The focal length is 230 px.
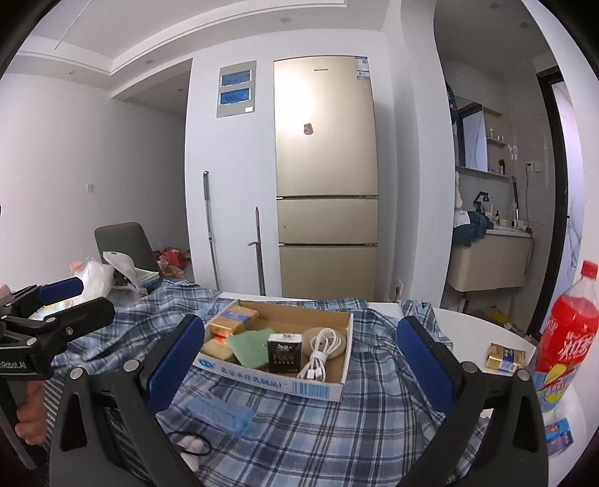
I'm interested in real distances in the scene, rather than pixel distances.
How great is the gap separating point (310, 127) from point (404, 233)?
0.906 metres

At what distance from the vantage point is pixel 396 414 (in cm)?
21.8

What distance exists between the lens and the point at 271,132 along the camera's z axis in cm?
156.4

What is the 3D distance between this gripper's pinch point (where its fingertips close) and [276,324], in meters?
0.338

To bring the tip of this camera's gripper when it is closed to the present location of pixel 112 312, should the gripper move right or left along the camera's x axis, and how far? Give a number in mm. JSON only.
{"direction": "left", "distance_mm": 123}

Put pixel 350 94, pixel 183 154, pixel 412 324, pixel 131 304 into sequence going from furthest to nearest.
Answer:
pixel 183 154
pixel 350 94
pixel 131 304
pixel 412 324

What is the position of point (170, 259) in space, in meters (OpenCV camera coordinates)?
(-1.702, 0.123, 2.742)

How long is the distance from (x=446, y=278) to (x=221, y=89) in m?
2.193

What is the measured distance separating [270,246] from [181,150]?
284.8 centimetres

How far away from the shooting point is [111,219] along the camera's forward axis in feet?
6.793

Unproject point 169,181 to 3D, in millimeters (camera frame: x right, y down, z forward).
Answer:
(-2023, -1074, 3106)

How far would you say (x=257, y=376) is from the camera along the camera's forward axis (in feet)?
0.896

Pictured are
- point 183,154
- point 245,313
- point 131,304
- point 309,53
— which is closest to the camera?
point 245,313

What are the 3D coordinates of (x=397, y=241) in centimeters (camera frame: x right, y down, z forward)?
(72.7, -6.4, 159.1)

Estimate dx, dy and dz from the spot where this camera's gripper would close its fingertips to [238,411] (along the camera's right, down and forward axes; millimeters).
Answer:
(-71, 153, 86)

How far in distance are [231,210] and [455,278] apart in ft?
5.620

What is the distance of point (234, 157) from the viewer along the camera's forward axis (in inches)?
64.99

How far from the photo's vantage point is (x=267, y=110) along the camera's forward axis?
152.1cm

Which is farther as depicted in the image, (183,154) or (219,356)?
(183,154)

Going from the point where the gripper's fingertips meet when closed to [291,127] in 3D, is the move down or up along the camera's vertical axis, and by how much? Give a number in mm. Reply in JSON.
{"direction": "up", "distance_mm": 668}

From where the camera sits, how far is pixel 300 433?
8.15 inches

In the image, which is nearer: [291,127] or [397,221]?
[291,127]

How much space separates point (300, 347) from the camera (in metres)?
0.301

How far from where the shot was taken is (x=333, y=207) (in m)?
1.143

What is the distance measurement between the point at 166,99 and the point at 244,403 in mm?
3551

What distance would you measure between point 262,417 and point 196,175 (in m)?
1.892

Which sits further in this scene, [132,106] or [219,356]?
[132,106]
